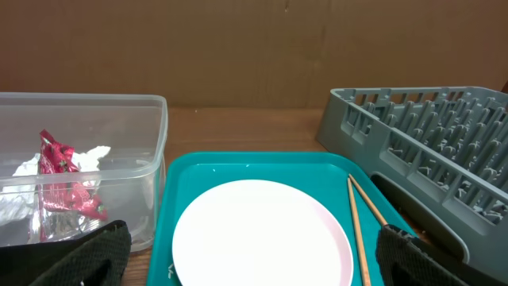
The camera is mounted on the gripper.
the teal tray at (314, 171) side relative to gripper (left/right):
right
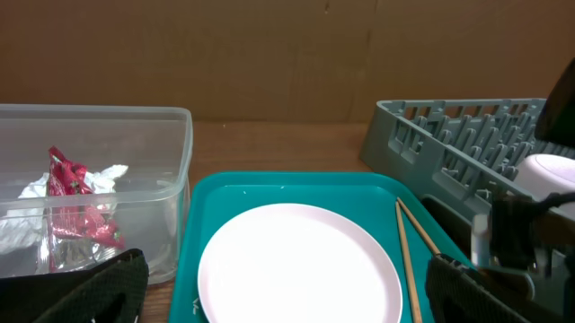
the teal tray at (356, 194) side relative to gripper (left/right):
right
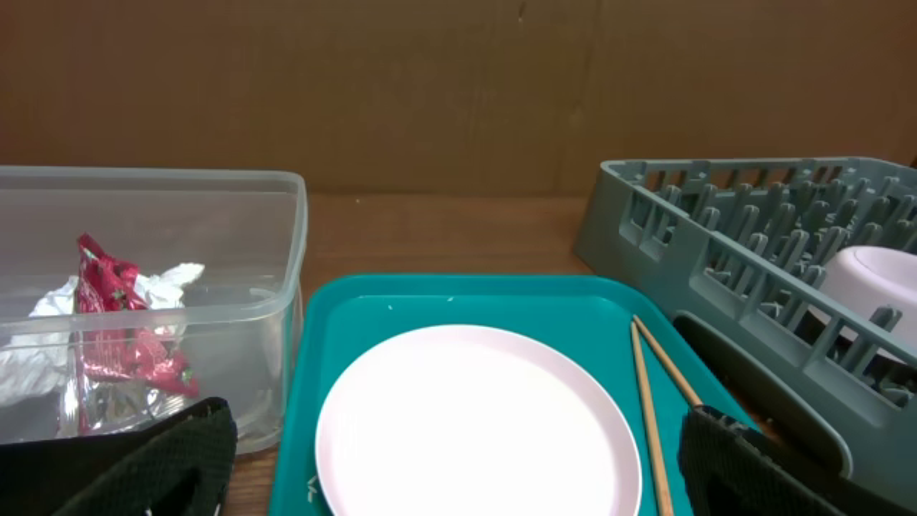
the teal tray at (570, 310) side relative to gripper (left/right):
right
